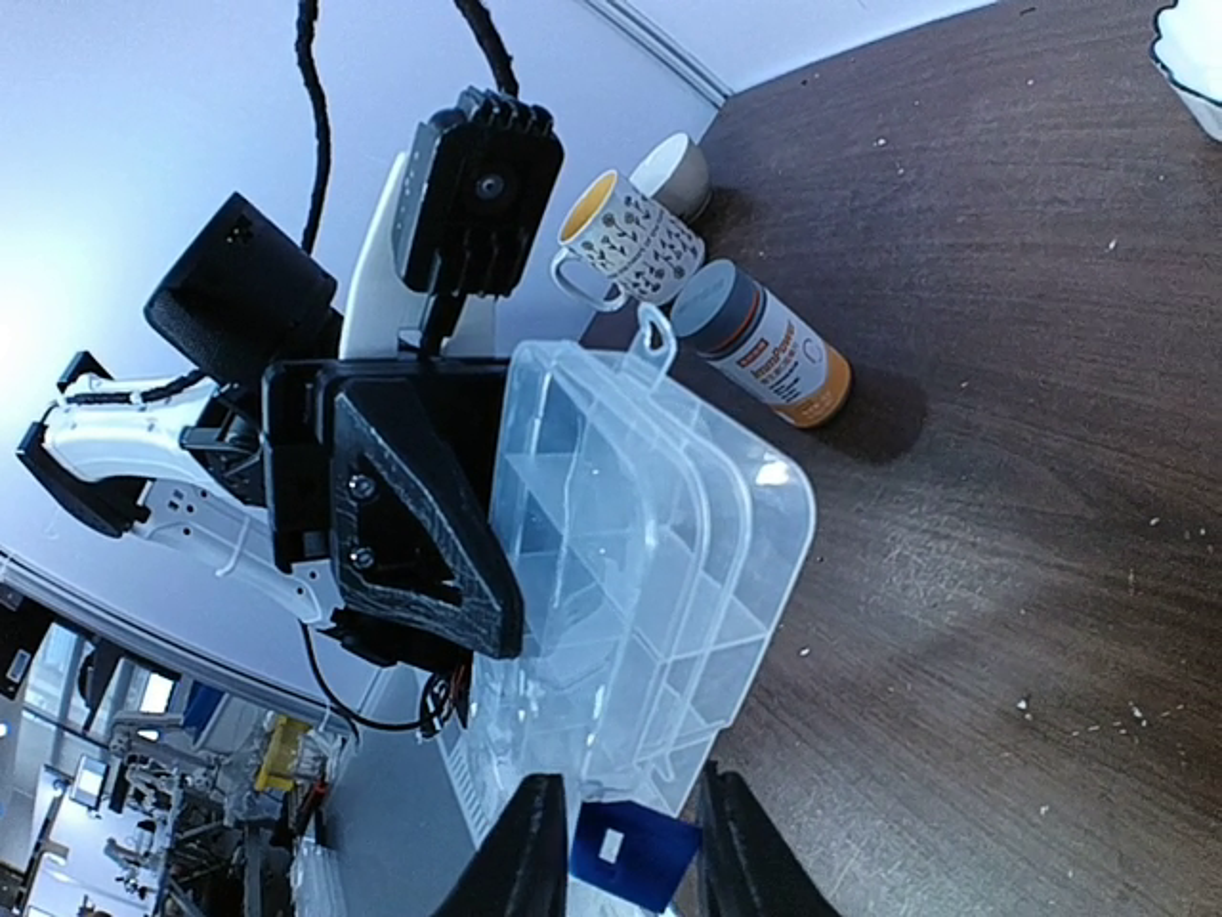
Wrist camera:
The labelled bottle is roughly 0.050 m across.
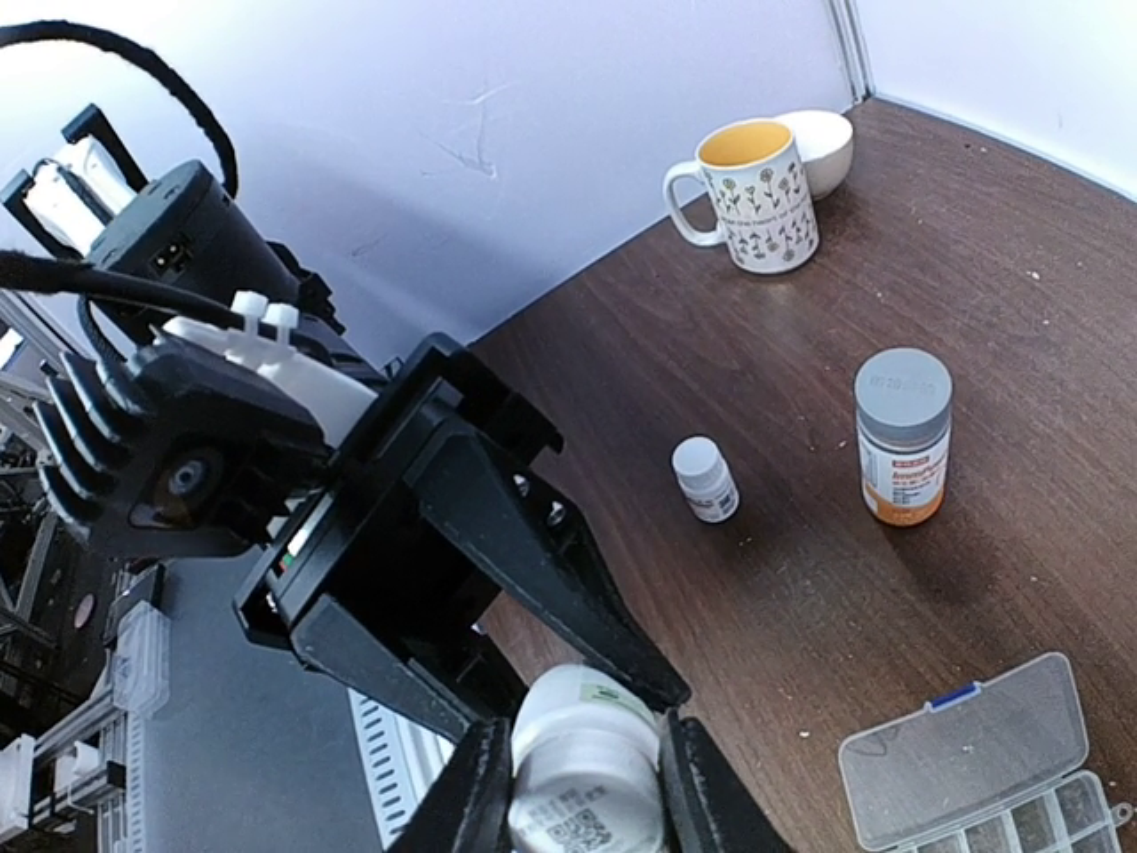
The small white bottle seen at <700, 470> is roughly 0.032 m across.
